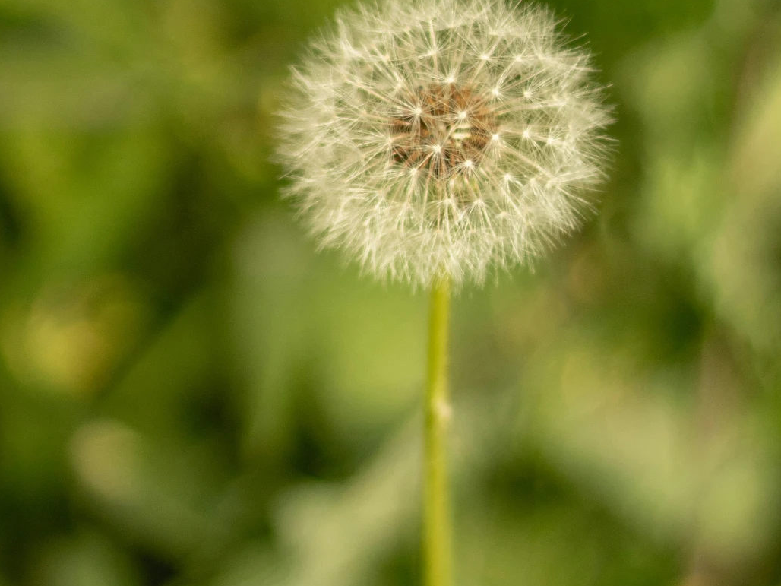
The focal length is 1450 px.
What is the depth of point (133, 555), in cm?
29.6
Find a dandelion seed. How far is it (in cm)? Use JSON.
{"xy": [442, 131], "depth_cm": 17.8}
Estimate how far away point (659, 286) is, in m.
0.314
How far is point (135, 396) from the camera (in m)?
0.310
